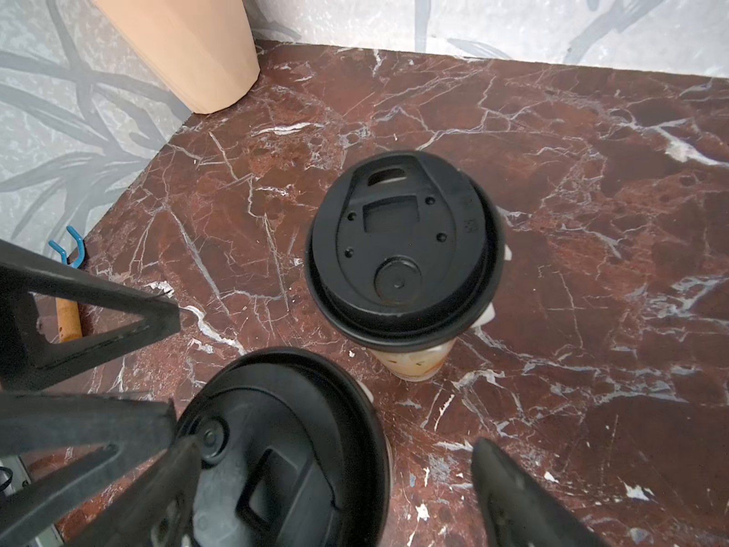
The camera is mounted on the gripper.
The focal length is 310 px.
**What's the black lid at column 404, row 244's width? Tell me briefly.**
Measured across, the black lid at column 404, row 244 comes to 81 mm.

